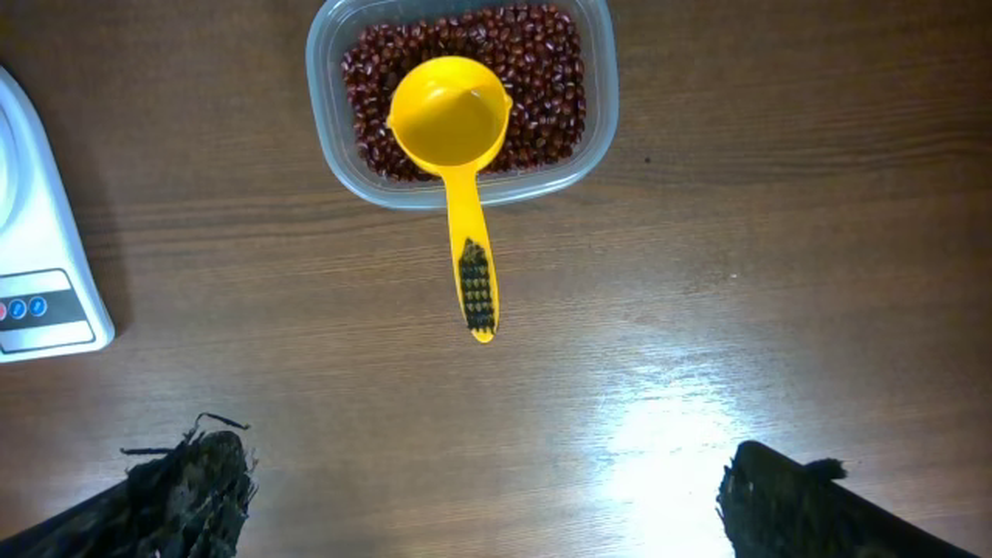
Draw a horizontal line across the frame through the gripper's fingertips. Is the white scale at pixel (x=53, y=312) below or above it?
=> In the frame, the white scale at pixel (x=53, y=312) is above the gripper's fingertips.
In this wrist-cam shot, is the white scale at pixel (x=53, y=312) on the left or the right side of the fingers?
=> Looks like left.
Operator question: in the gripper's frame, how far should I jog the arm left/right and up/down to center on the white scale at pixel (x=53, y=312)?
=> The gripper should go 30.2 centimeters to the left and 9.2 centimeters down.
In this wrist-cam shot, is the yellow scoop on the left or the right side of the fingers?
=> Looks like left.
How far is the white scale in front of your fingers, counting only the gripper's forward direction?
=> 22.7 centimeters along the approach axis.
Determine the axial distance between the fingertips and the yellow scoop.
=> That'd be 22.4 centimeters.
